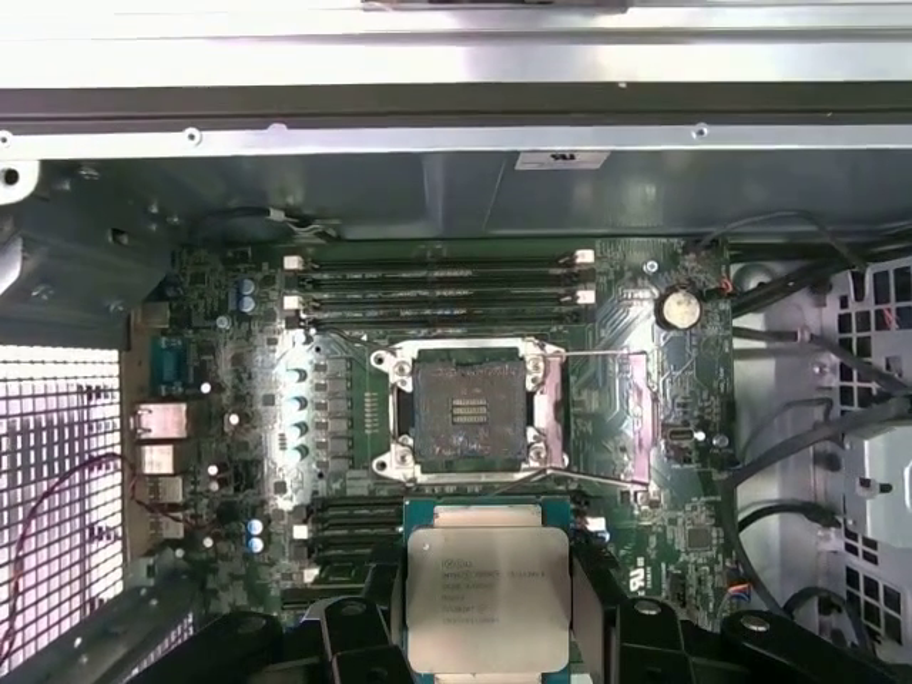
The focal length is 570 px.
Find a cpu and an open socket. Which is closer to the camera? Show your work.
Cpu: pixel (488, 597), depth ≈ 14.3 cm
Open socket: pixel (469, 413), depth ≈ 29.8 cm
Comparison: 14.3 < 29.8
Closer: cpu
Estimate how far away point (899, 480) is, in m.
0.221
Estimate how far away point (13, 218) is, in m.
0.159
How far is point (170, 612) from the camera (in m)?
0.268
